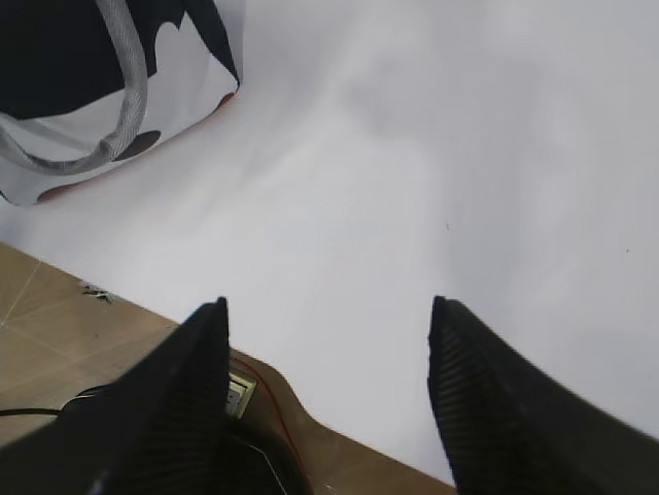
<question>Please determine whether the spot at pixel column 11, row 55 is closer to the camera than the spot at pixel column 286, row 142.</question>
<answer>yes</answer>
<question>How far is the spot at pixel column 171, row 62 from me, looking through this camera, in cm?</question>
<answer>It's about 39.9 cm away.</answer>
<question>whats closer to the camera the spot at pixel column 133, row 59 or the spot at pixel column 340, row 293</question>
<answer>The spot at pixel column 133, row 59 is nearer the lens.</answer>
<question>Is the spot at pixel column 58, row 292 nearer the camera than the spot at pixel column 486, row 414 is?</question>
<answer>no</answer>
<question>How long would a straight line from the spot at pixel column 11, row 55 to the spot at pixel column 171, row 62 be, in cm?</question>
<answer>Approximately 11.1 cm.</answer>
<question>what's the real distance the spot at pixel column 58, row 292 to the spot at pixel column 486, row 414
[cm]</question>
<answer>Roughly 134.6 cm.</answer>
